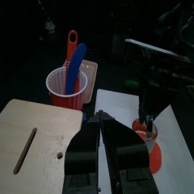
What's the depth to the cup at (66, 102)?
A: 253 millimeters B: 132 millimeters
A
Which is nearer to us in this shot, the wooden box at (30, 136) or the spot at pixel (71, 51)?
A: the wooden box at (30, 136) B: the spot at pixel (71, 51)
A
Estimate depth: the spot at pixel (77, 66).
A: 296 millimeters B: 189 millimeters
A
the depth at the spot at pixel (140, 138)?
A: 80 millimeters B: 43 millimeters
A
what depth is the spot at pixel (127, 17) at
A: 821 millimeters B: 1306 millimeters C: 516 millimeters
C
